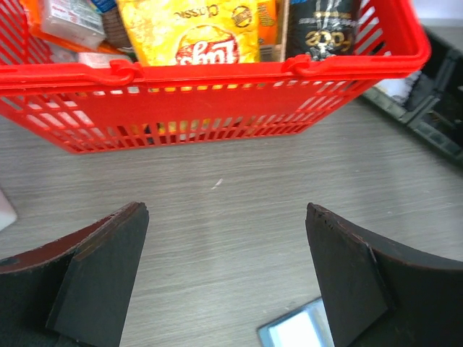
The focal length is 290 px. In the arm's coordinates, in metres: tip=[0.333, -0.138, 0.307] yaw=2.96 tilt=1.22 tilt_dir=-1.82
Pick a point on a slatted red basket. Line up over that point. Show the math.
Slatted red basket: at (124, 106)
Spot straight below the gripper: (191, 251)
Error right in the picture ≈ -0.085 m
Error up in the picture ≈ 0.132 m
Picture right, in the arm's axes = (cos(yaw), sin(yaw)) = (cos(2.96), sin(2.96)) = (-0.984, 0.181)
Picture up, in the arm's axes = (-sin(yaw), cos(yaw)) = (-0.181, -0.984)
Move = error right × picture right + error up × picture up = -0.085 × (-0.984, 0.181) + 0.132 × (-0.181, -0.984) = (0.060, -0.145) m
New position = tip + move = (0.333, -0.138) + (0.060, -0.145) = (0.393, -0.283) m
Distance to move = √(0.060² + (-0.145)²) = 0.157 m
Lined up already (within 0.02 m)? 0.157 ≥ 0.02, so no
